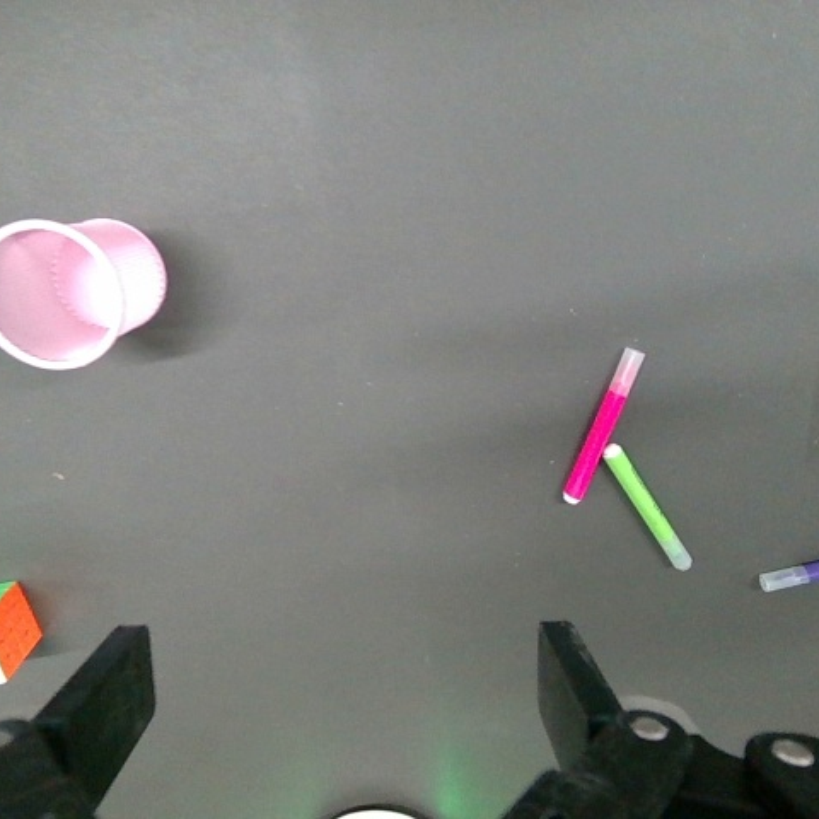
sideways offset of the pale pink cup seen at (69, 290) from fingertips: 22.6 centimeters left
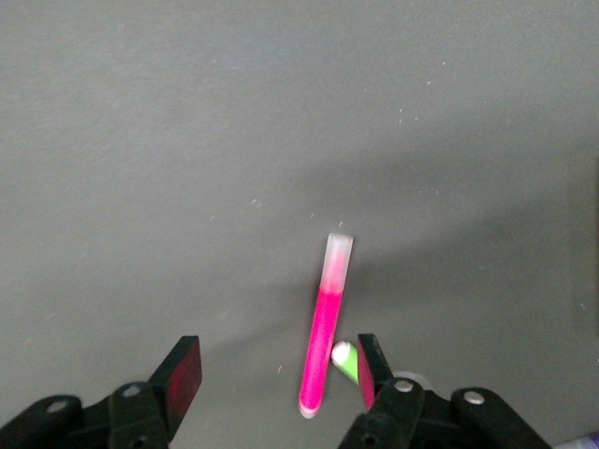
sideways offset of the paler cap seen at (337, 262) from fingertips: 3.2 centimeters right
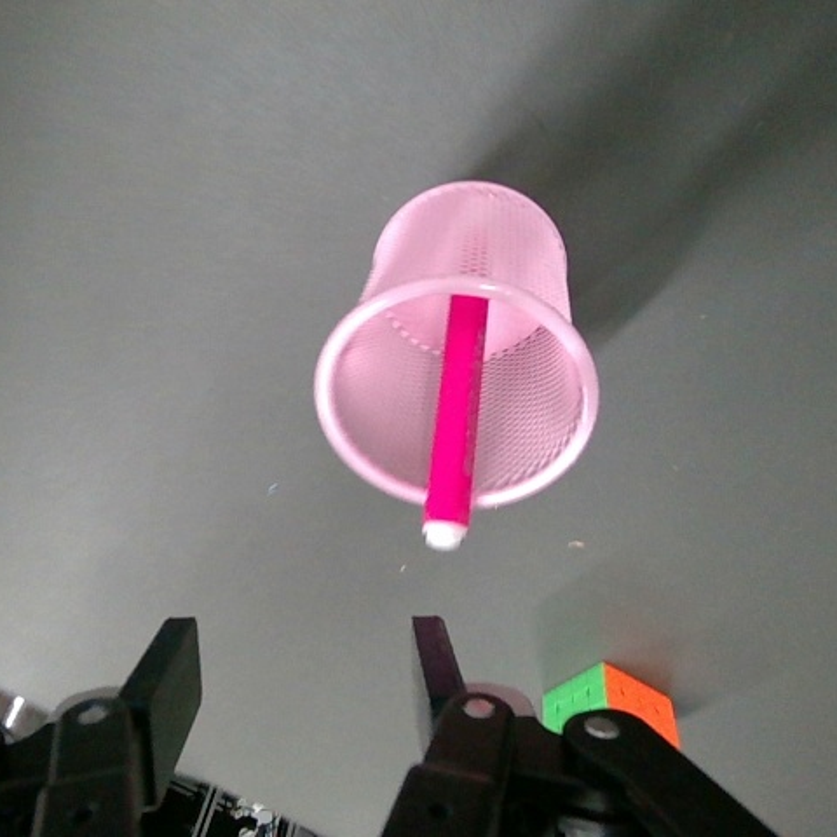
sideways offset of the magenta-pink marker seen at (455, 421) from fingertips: 4.8 centimeters right
